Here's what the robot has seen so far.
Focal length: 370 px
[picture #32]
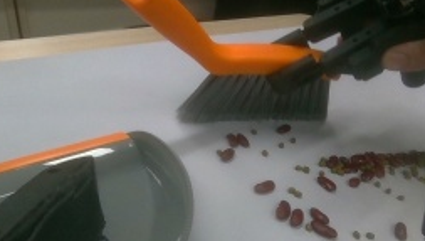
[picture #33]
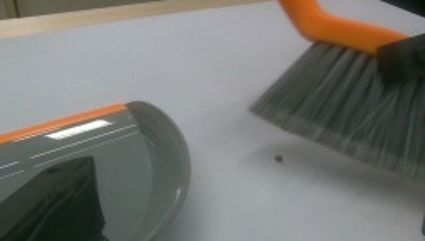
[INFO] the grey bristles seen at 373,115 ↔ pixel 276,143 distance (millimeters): 77
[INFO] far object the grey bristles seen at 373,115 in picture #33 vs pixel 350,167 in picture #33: pixel 350,167 in picture #33
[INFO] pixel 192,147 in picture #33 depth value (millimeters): 258
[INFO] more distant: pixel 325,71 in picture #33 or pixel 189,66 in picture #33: pixel 189,66 in picture #33
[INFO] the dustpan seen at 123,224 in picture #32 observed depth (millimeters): 213
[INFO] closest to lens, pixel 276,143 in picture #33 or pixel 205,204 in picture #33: pixel 205,204 in picture #33
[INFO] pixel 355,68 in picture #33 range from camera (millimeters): 220
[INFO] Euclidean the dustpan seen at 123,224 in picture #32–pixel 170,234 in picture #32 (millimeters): 34
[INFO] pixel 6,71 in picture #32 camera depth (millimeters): 346
